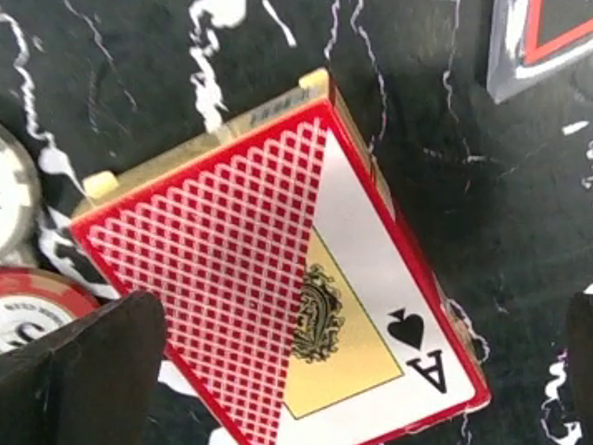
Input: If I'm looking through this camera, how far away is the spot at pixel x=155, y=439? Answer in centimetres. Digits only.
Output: 21.9
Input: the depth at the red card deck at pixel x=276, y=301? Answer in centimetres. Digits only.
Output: 17.1
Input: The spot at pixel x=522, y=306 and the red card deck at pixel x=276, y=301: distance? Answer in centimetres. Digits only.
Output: 7.0
